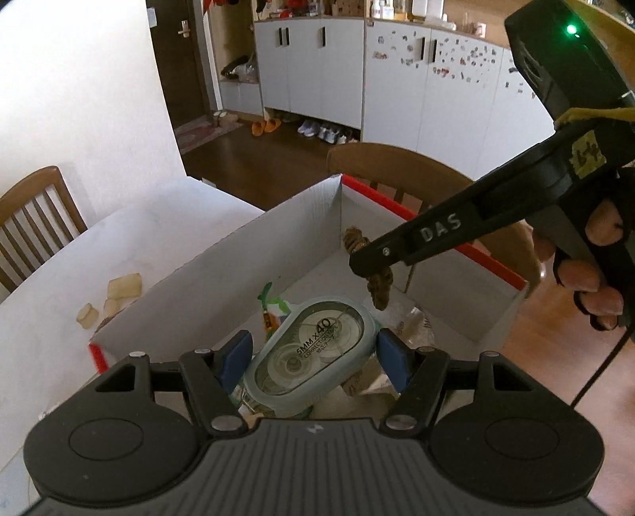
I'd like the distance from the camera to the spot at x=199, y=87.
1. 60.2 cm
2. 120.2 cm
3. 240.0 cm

3

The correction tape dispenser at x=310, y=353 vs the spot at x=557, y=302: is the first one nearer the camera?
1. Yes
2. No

1

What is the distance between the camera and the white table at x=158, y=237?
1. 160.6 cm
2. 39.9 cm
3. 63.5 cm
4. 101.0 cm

2

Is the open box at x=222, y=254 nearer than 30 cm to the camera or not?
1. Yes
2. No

1

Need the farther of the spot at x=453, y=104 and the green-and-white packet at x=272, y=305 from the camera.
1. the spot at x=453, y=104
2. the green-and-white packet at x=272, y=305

1

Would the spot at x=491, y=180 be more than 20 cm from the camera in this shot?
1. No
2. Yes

1

